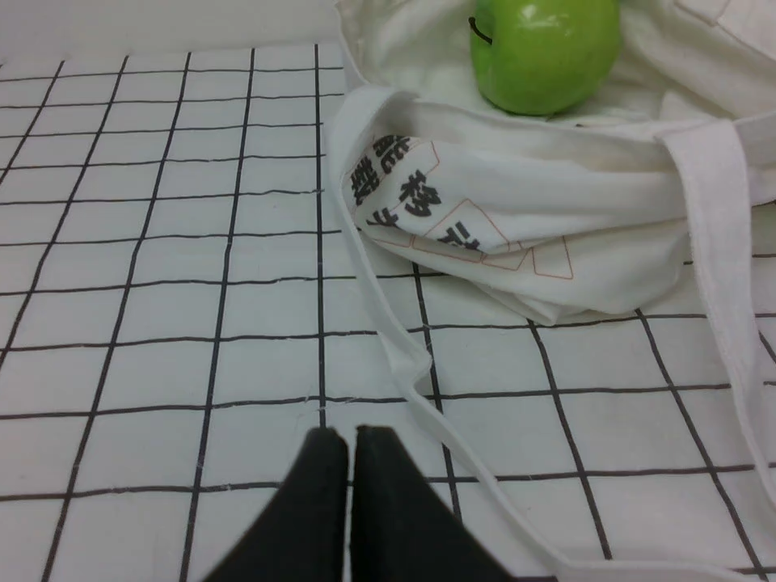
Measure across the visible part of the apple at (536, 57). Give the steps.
Actual span ≈ 6.8 cm
Endpoints: (471, 57), (616, 57)
Span in the image = 616 − 471 = 145 px
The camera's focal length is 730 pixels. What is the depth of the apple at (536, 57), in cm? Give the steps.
Depth = focal length × actual span ÷ span in the image = 730 × 6.8 ÷ 145 = 34.2 cm
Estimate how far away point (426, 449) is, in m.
0.278
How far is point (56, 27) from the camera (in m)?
0.529
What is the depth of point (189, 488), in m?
0.267
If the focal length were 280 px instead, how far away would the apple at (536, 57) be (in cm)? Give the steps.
Depth = focal length × actual span ÷ span in the image = 280 × 6.8 ÷ 145 = 13.1 cm
